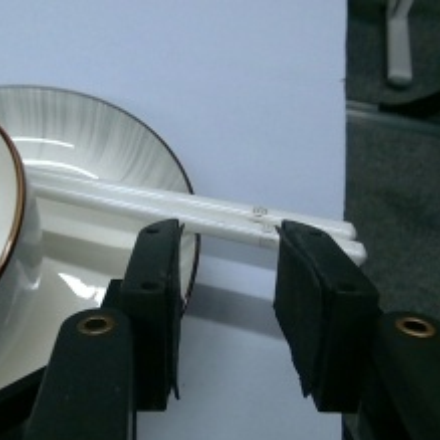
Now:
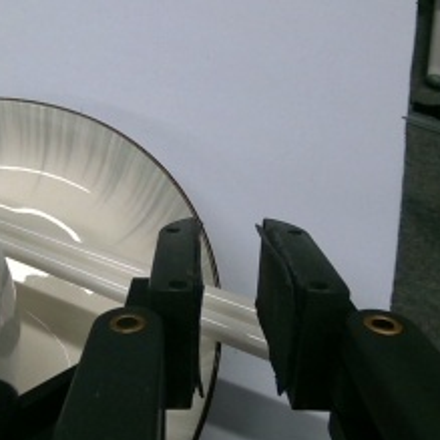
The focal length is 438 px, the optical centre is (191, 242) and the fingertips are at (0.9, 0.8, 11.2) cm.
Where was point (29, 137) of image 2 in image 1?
[29, 115]
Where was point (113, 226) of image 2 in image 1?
[109, 175]
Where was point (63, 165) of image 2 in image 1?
[60, 134]
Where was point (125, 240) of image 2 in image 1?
[123, 180]
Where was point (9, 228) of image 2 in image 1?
[36, 174]
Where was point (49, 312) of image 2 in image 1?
[67, 247]
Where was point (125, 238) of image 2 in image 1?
[122, 179]
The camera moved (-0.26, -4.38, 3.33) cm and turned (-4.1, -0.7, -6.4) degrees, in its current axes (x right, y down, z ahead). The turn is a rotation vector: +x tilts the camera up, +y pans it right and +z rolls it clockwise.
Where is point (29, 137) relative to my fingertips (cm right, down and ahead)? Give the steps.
In image 1: (29, 115)
Lens distortion: small
Without the rotation = (29, 115) rotated by (4.1, 0.7, 6.4) degrees = (48, 63)
Shift in y = 63 - 137 = -74 px
Pixels from centre = 63 - 242 = -179 px
Depth = (focal length * move down - pixels from centre * move ahead) / shift = (438 * (-4.38) - (-179) * 3.33) / (-74) = (-1918.44 - (-596.07)) / (-74) = -1322.37 / (-74) = 17.9 cm
Right of the camera = (x - centre x) * depth / focal length = (29 - 191) * 17.9 / 438 = -6.6 cm
Down from the camera = (y - centre y) * depth / focal length = (137 - 242) * 17.9 / 438 = -4.3 cm
From the fingertips = (right, down, depth) - fingertips = (-6.6, -4.3, 17.9) - (0.9, 0.8, 11.2) = (-7.5, -5.1, 6.7) cm
Between the fingers? no
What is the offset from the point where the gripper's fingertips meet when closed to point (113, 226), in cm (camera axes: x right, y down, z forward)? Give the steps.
In image 1: (109, 175)
Lens distortion: small
Without the rotation = (109, 175) rotated by (4.1, 0.7, 6.4) degrees = (123, 134)
Shift in y = 134 - 226 = -92 px
Pixels from centre = 134 - 242 = -108 px
Depth = (focal length * move down - pixels from centre * move ahead) / shift = (438 * (-4.38) - (-108) * 3.33) / (-92) = (-1918.44 - (-359.64)) / (-92) = -1558.8 / (-92) = 16.9 cm
Right of the camera = (x - centre x) * depth / focal length = (113 - 191) * 16.9 / 438 = -3.0 cm
Down from the camera = (y - centre y) * depth / focal length = (226 - 242) * 16.9 / 438 = -0.6 cm
From the fingertips = (right, down, depth) - fingertips = (-3.0, -0.6, 16.9) - (0.9, 0.8, 11.2) = (-3.9, -1.4, 5.7) cm
Between the fingers? no
